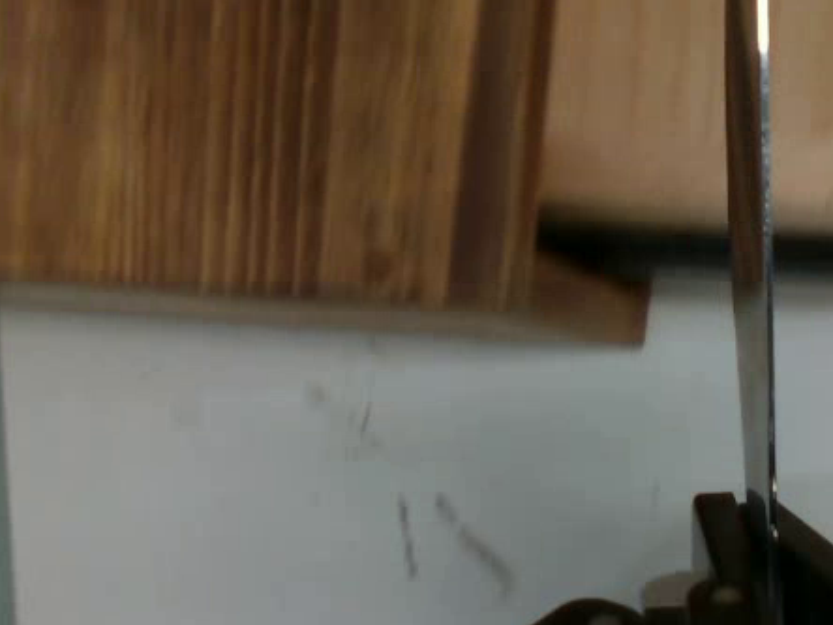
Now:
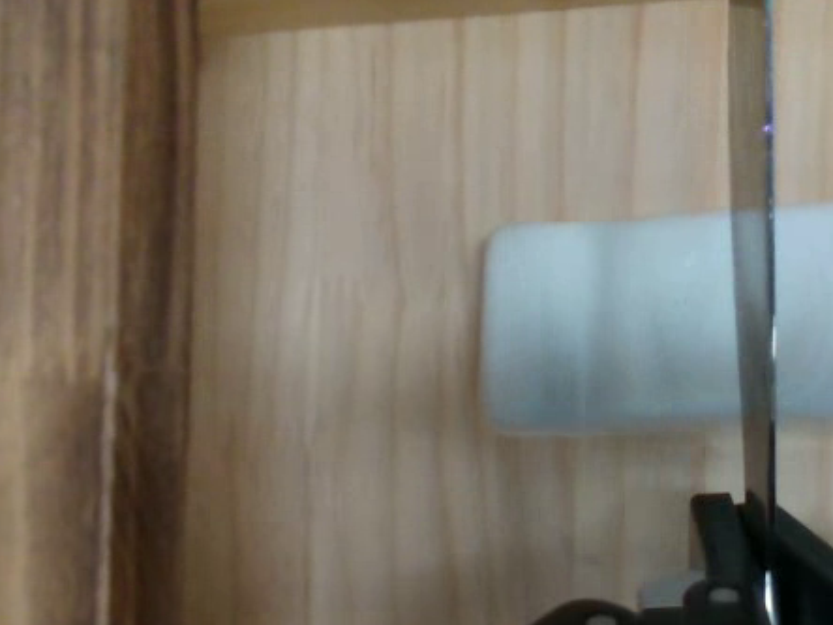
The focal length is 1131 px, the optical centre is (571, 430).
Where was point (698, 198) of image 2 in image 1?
out of view
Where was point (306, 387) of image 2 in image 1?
out of view
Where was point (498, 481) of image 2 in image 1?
out of view
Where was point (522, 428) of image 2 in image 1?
out of view
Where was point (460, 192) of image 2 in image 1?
out of view
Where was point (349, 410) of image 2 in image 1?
out of view
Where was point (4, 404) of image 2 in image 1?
out of view
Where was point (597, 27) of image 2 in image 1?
out of view
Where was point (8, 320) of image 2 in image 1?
out of view
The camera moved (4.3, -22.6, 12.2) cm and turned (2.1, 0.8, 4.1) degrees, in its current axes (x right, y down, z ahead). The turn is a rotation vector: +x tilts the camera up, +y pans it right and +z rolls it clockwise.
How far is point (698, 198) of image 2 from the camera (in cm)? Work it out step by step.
Same point in image 1: out of view, so can't triangulate
Depth ≈ 23.8 cm
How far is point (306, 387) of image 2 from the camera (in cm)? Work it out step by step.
Same point in image 1: out of view, so can't triangulate
Depth ≈ 25.6 cm
